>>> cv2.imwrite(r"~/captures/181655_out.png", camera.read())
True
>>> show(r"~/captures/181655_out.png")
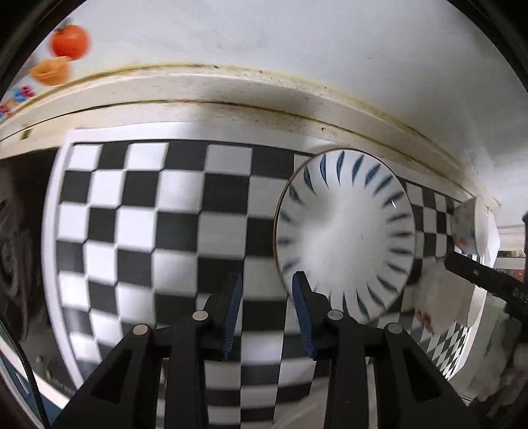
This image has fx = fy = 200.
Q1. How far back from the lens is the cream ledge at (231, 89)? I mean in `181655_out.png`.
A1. 16.2 cm

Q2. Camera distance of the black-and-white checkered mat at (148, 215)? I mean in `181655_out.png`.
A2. 16.2 cm

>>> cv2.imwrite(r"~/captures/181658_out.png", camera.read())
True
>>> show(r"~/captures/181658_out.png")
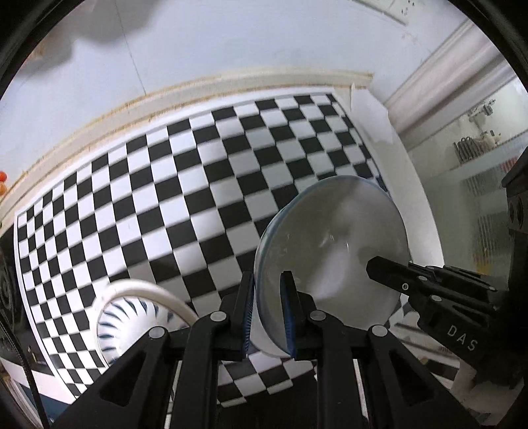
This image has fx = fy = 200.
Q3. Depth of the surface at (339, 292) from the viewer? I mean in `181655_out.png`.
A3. 19.4 cm

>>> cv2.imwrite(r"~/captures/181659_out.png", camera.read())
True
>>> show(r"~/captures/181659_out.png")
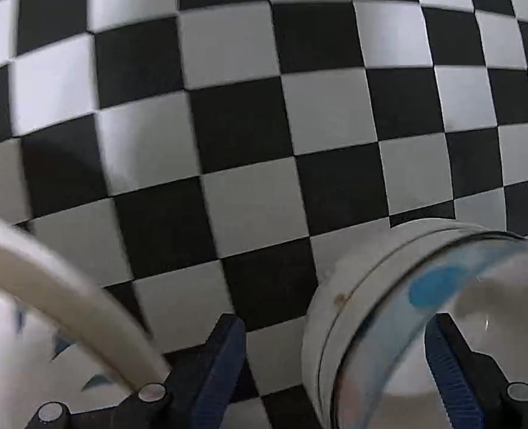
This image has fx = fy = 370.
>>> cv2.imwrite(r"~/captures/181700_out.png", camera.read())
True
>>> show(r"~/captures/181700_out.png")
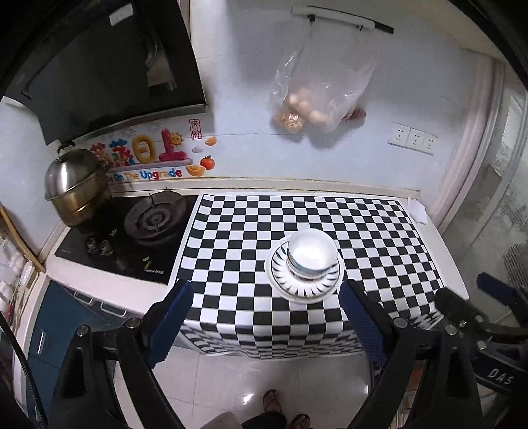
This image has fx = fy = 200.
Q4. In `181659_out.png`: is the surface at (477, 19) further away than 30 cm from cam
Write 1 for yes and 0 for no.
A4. 0

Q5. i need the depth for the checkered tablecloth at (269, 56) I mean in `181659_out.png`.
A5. 15.7 cm

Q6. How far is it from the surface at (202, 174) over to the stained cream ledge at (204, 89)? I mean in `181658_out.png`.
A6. 17.1 cm

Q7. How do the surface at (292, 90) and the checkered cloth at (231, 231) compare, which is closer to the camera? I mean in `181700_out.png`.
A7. the surface at (292, 90)

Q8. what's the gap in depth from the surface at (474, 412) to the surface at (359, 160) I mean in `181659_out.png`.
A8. 10.6 cm

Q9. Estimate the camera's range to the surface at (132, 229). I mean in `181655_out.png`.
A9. 15.8 cm

